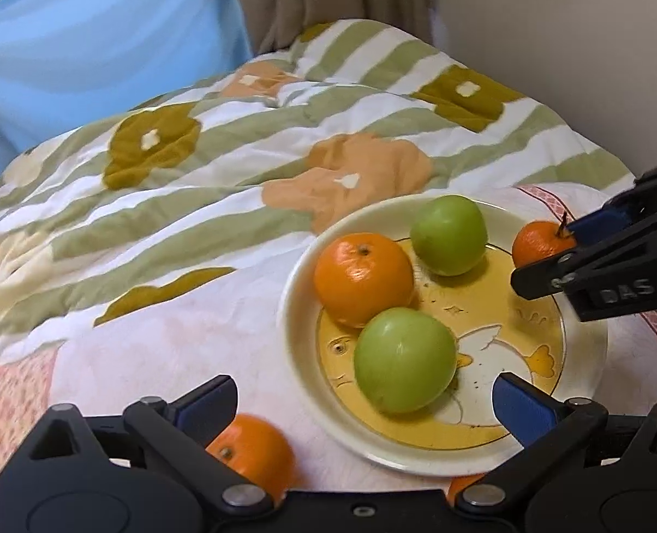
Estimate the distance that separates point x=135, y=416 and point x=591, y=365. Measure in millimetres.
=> 218
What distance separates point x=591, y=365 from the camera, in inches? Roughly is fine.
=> 7
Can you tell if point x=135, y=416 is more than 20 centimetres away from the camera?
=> No.
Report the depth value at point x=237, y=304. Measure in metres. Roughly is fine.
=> 0.29
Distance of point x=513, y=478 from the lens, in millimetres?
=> 61
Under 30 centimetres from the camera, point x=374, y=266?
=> Yes.
